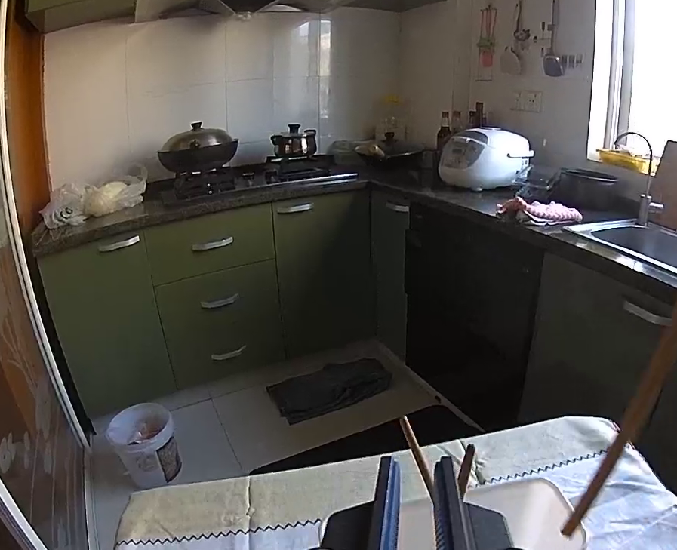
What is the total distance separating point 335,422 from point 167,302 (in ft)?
2.507

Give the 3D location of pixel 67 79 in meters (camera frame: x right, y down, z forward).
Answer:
(-1.199, -0.895, 1.652)

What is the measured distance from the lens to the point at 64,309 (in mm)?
1438

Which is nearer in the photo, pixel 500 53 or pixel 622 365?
pixel 622 365

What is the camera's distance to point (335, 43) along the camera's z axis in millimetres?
2113

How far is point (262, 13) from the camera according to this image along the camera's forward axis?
1.923 metres

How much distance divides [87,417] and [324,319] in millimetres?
1068

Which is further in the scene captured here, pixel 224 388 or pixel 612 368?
pixel 224 388

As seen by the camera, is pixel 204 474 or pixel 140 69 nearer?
pixel 204 474

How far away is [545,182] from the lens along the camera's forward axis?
1.426 meters

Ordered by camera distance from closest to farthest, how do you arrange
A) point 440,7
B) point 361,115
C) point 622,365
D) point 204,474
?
1. point 622,365
2. point 204,474
3. point 440,7
4. point 361,115

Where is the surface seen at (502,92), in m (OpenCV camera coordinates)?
(0.649, -0.797, 1.777)

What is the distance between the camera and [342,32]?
6.923ft

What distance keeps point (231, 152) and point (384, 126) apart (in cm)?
81.0

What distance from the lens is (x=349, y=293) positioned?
1936mm

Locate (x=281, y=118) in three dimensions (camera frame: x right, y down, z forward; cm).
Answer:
(-28.8, -75.0, 212.3)

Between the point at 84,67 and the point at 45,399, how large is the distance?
1369mm

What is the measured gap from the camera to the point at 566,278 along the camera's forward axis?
3.298ft

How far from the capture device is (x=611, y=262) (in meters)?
0.873

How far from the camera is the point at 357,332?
202.7 cm

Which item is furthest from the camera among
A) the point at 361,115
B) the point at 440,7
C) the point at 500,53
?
the point at 361,115

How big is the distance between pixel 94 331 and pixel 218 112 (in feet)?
3.545

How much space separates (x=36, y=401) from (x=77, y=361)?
1.365 ft
